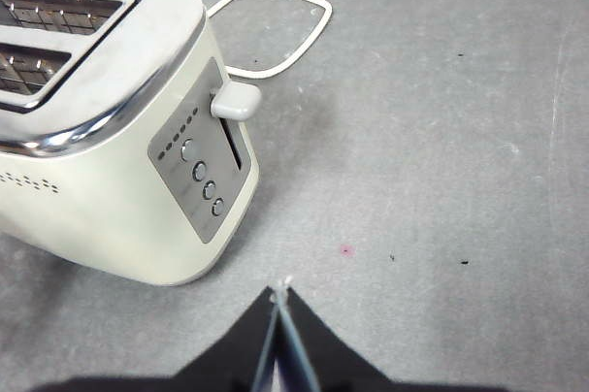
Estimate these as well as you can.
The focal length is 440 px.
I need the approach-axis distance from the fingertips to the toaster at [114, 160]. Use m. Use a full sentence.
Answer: Along the gripper's pointing direction, the toaster at [114, 160] lies ahead of the fingertips by 0.112 m.
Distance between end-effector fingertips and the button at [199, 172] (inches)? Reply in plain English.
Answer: Straight-line range from the fingertips to the button at [199, 172]: 6.9 in.
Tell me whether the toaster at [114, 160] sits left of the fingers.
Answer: Yes.
